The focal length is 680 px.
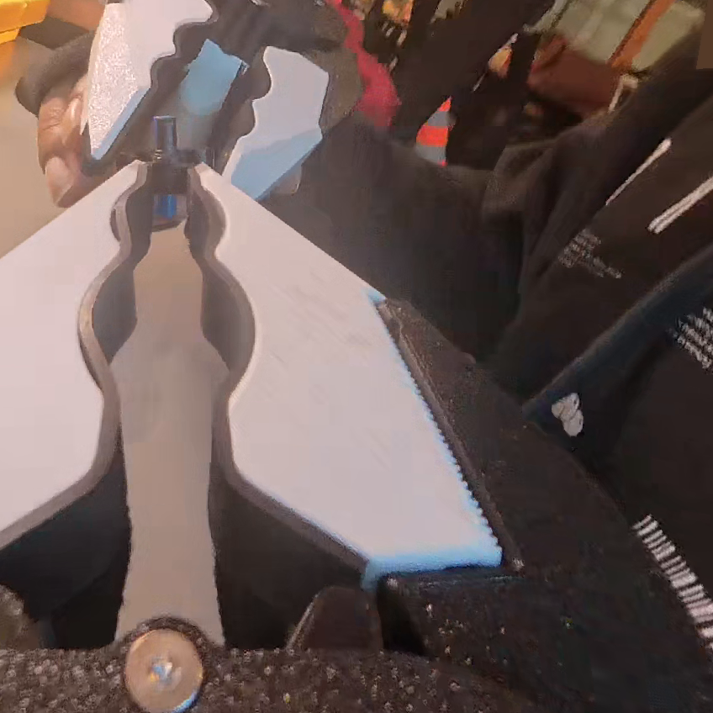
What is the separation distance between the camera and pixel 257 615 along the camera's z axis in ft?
0.72

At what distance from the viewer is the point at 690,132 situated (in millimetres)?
294

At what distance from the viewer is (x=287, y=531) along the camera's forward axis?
0.07 metres

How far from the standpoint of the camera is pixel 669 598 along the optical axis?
0.248ft

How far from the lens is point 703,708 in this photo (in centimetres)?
6.8

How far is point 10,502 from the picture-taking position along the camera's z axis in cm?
6.5

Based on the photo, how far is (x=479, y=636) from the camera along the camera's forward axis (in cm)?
6.8

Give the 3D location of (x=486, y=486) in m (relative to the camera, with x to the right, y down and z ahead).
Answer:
(0.012, 0.013, 0.080)

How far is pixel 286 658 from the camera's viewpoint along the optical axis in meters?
0.06

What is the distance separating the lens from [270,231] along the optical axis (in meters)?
0.11
